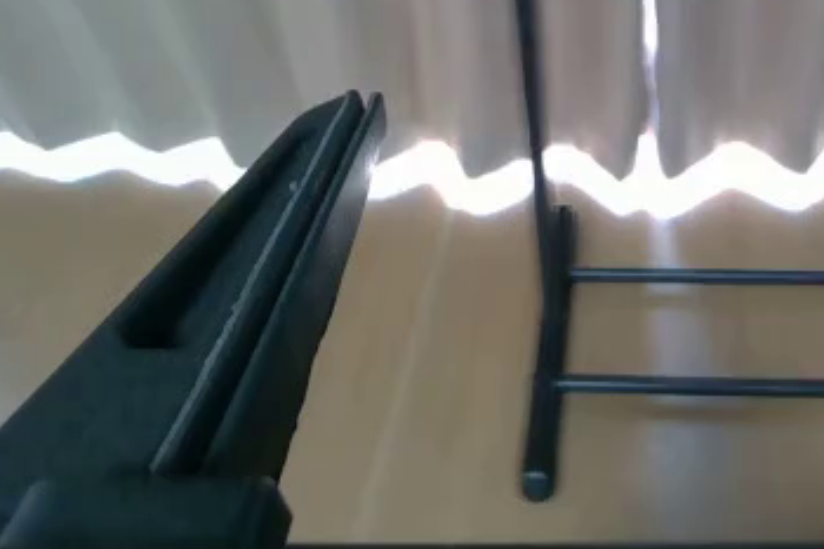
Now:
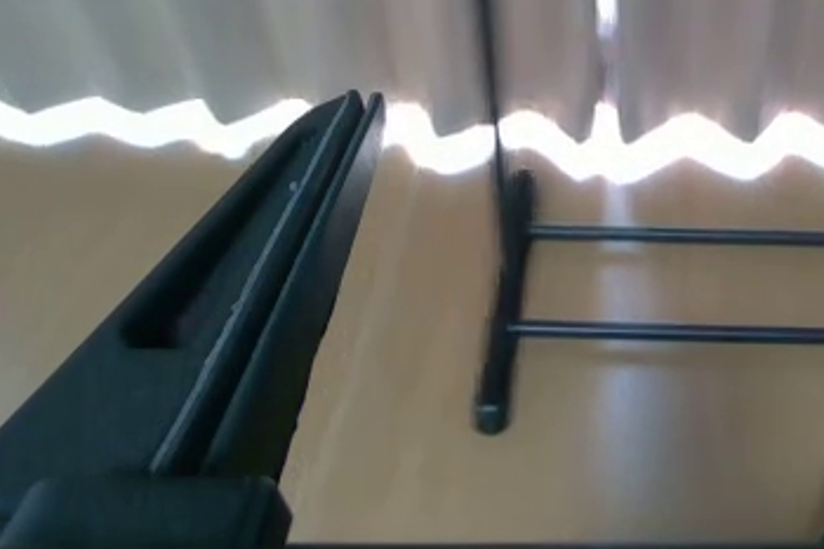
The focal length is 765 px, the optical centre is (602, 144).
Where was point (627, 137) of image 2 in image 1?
[671, 170]
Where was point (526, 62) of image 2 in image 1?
[564, 91]
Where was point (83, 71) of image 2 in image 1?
[98, 105]
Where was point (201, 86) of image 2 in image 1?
[217, 122]
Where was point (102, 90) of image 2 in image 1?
[119, 125]
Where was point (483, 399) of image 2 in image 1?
[529, 464]
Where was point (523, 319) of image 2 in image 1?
[568, 373]
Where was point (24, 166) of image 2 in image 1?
[48, 204]
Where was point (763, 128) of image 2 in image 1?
[816, 156]
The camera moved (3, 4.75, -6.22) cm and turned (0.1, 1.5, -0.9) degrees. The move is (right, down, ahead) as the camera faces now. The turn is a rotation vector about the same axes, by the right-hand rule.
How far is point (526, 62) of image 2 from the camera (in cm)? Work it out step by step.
In image 1: (564, 91)
Lens distortion: small
With the camera's turn undone = (564, 91) rotated by (-0.1, -1.5, 0.9) degrees = (545, 92)
Shift in y = 92 − 62 = 30 px
Pixels from centre = 92 − 144 = -52 px
Depth = (focal length × move down − pixels from centre × move ahead) ÷ shift = (765 × 4.75 − (-52) × (-6.22)) ÷ 30 = (3633.75 − 323.44) ÷ 30 = 3310.31 ÷ 30 = 110.3 cm
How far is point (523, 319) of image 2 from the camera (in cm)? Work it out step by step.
In image 1: (568, 373)
Lens distortion: small
With the camera's turn undone = (568, 373) rotated by (-0.1, -1.5, 0.9) degrees = (544, 374)
Shift in y = 374 − 319 = 55 px
Pixels from centre = 374 − 144 = 230 px
Depth = (focal length × move down − pixels from centre × move ahead) ÷ shift = (765 × 4.75 − 230 × (-6.22)) ÷ 55 = (3633.75 − (-1430.6)) ÷ 55 = 5064.35 ÷ 55 = 92.1 cm
